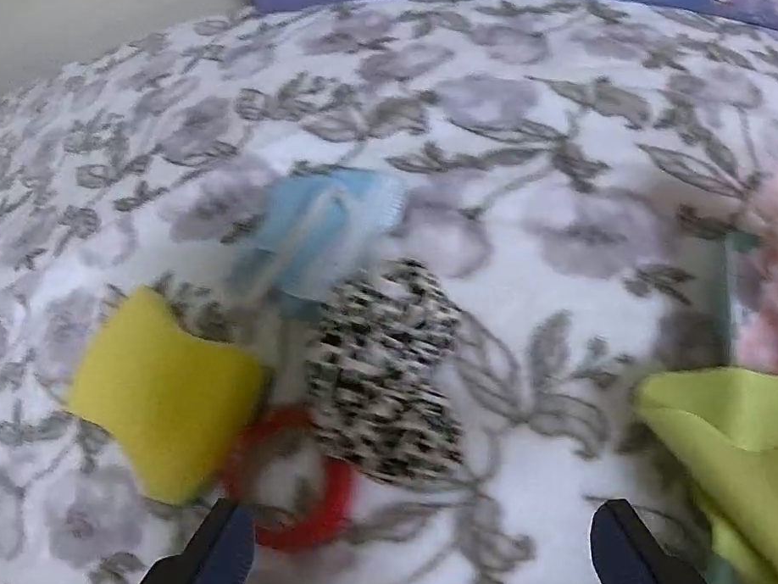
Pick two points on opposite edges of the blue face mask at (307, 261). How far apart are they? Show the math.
Real span ≈ 8.0 cm
Opposite edges: (284, 312), (350, 169)
Span in pixels = √((350 − 284)² + (312 − 169)²) = 157 px
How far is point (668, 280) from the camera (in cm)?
22.1
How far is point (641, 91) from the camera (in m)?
0.258
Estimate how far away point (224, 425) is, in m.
0.202
